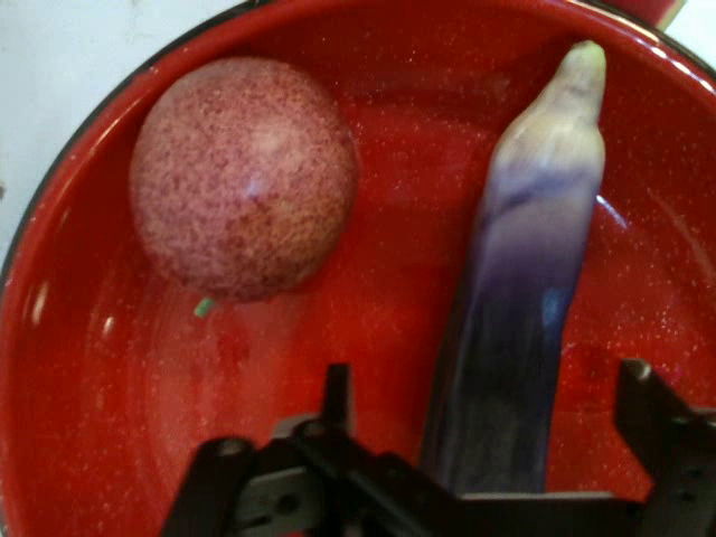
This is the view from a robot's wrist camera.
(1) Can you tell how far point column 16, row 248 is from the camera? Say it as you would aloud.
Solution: eight inches
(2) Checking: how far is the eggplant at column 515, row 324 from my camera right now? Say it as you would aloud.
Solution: seven inches
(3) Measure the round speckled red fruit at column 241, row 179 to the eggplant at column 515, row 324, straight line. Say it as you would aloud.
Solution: three inches
